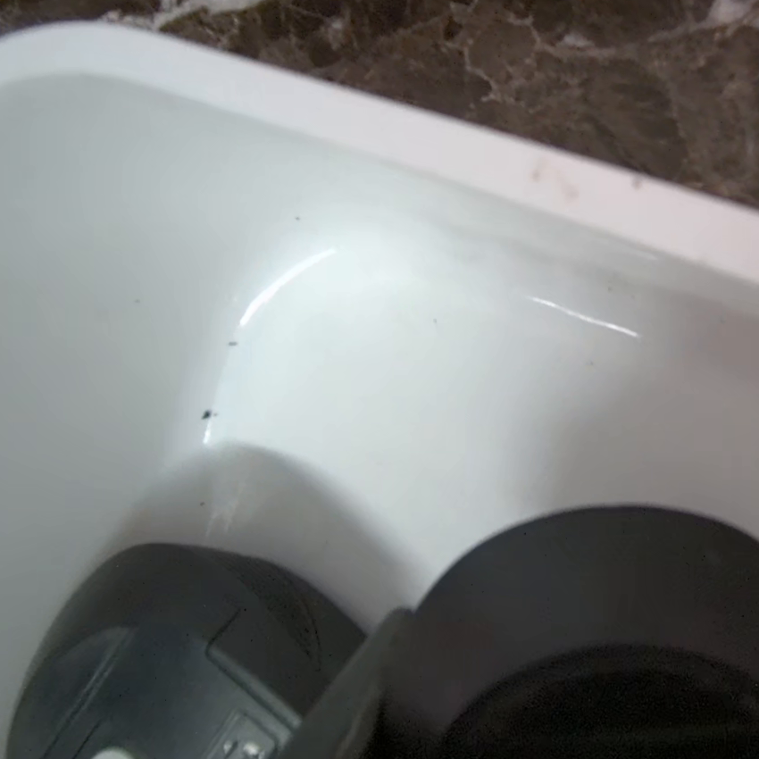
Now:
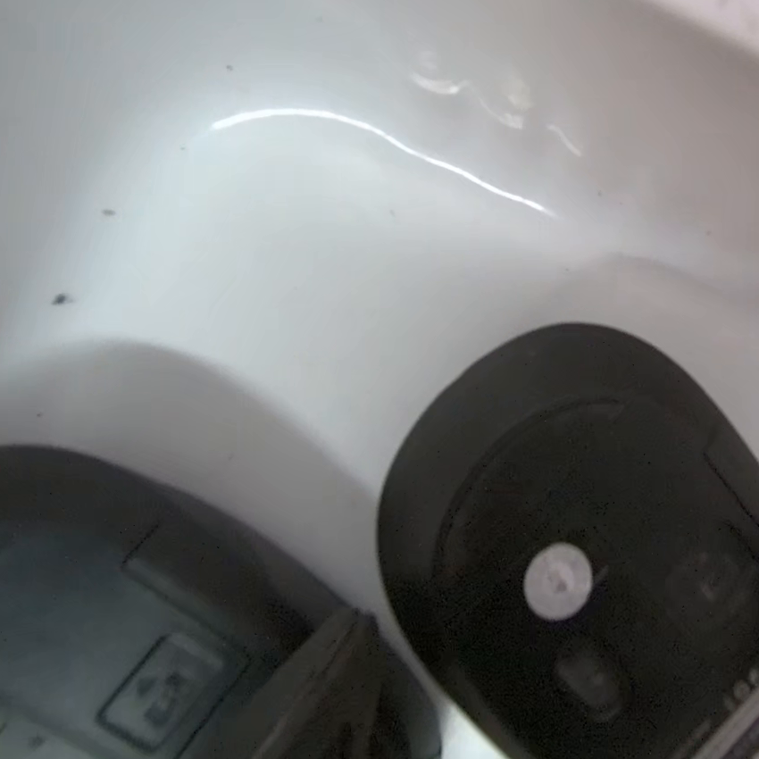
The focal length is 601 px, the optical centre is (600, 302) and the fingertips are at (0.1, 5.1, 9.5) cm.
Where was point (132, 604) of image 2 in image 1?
[214, 685]
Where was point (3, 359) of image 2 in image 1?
[177, 461]
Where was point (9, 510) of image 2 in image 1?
[136, 605]
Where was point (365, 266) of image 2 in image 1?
[418, 372]
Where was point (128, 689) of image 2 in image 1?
[214, 753]
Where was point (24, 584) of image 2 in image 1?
[148, 661]
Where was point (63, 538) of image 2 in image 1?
[168, 627]
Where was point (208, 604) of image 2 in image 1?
[265, 688]
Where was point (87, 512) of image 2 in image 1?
[185, 606]
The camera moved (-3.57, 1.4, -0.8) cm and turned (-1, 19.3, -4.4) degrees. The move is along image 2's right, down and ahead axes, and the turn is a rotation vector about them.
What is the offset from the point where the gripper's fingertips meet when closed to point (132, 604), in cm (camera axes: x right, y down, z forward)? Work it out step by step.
Match in image 1: (214, 685)
Lens distortion: small
Corrected for the turn = (214, 685) rotated by (1, -19.3, 4.4) degrees = (-205, 760)
Disparity in x = -205 - 132 = -337 px
Pixels from centre = -205 - 600 = -805 px
Depth = (focal length × move right - pixels from centre × move ahead) / disparity = (601 × (-3.57) - (-805) × (-0.8)) / (-337) = (-2145.57 - 644) / (-337) = -2789.57 / (-337) = 8.3 cm
Right of the camera ≈ -6.5 cm
Down from the camera ≈ 3.9 cm
Offset = (right, down, depth) - fingertips = (-6.5, 3.9, 8.3) - (0.1, 5.1, 9.5) = (-6.6, -1.2, -1.2) cm
Is that point where the fingertips would close? no
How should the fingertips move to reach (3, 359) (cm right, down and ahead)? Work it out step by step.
Match in image 1: (177, 461)
Lens distortion: small
Corrected for the turn = (177, 461) rotated by (1, -19.3, 4.4) degrees = (-255, 456)
Disparity in x = -255 - 3 = -258 px
Pixels from centre = -255 - 600 = -855 px
Depth = (focal length × move right - pixels from centre × move ahead) / disparity = (601 × (-3.57) - (-855) × (-0.8)) / (-258) = (-2145.57 - 684) / (-258) = -2829.57 / (-258) = 11.0 cm
Right of the camera = (x - centre x) × depth / focal length = (3 - 600) × 11.0 / 601 = -10.9 cm
Down from the camera = (y - centre y) × depth / focal length = (359 - 302) × 11.0 / 601 = 1.0 cm
Offset = (right, down, depth) - fingertips = (-10.9, 1.0, 11.0) - (0.1, 5.1, 9.5) = (-11.0, -4.1, 1.5) cm
Is that point where the fingertips would close? no
